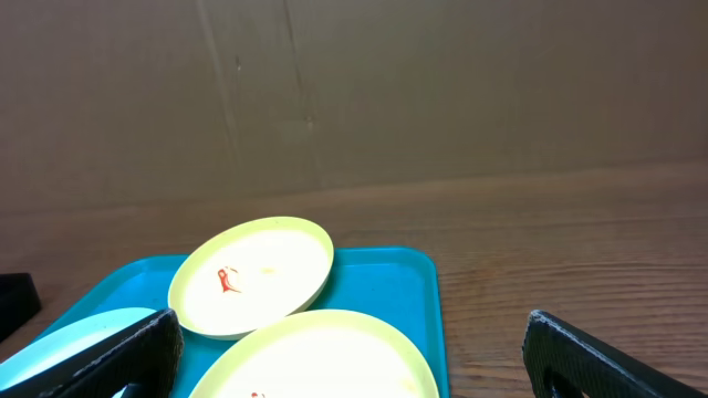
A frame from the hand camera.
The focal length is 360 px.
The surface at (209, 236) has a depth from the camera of 55.8 cm.
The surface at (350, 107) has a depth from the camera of 59.6 cm.
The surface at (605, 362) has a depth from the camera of 6.6 cm.
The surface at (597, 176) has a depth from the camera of 53.8 cm.
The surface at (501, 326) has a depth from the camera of 31.6 cm.
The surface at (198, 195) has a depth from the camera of 70.8 cm.
